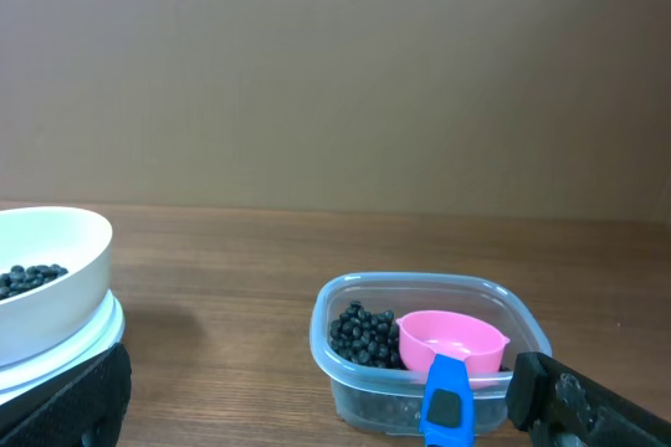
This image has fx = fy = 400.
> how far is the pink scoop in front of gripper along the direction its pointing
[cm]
18.3
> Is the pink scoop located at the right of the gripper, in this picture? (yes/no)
Yes
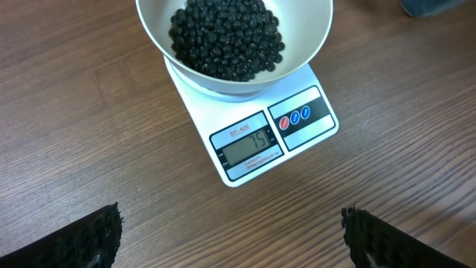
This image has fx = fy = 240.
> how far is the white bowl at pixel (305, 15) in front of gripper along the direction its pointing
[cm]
20.0
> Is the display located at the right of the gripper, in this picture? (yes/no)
Yes
